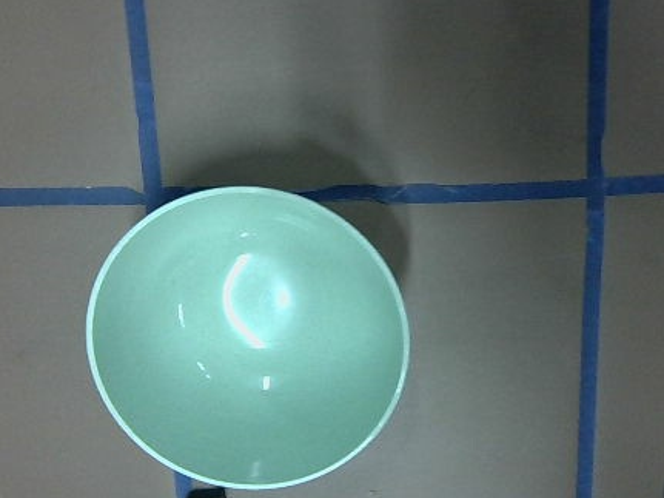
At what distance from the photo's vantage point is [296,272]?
1.278 ft

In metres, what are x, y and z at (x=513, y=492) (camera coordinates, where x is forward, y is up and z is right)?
(0.428, -0.148, 0.110)

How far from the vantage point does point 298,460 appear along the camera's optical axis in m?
0.359

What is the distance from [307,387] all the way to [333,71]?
0.555 feet

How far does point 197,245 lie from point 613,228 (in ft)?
0.744

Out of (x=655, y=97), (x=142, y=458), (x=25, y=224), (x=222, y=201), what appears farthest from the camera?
(x=142, y=458)

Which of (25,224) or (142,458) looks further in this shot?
(142,458)

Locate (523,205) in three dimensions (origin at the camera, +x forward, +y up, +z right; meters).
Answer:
(0.386, 0.024, 0.105)

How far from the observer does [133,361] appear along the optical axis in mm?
359

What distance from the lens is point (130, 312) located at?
1.170 feet

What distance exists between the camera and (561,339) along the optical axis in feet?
1.326

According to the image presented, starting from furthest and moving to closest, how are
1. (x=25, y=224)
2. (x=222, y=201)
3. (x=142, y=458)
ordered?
(x=142, y=458) → (x=25, y=224) → (x=222, y=201)

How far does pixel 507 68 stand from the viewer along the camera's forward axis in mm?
369

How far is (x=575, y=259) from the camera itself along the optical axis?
0.393 metres

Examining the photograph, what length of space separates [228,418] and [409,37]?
220 millimetres

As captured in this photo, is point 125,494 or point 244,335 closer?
point 244,335

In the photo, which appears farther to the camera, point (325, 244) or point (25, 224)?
point (25, 224)

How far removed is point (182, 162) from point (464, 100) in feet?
0.503

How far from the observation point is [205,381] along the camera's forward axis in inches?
15.44

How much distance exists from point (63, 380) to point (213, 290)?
0.104 m

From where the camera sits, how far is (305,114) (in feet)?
1.243

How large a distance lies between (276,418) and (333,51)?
0.641 ft

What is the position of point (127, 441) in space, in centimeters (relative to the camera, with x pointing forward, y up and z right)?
(42.6, -11.2, -11.9)
